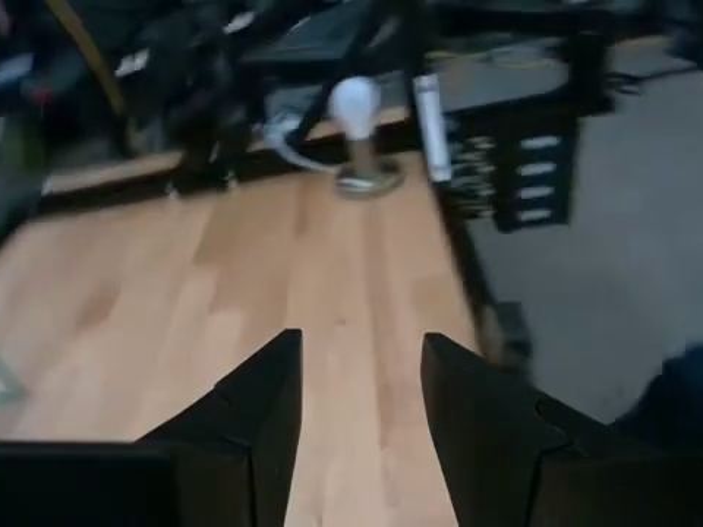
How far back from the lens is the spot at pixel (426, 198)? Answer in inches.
about 26.6 inches
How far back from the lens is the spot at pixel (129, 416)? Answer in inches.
about 16.9 inches
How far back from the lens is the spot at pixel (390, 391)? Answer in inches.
about 17.2 inches
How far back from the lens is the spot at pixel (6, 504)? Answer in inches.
about 1.4 inches
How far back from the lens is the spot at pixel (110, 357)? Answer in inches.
about 19.1 inches
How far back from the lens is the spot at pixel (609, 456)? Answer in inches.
about 2.3 inches
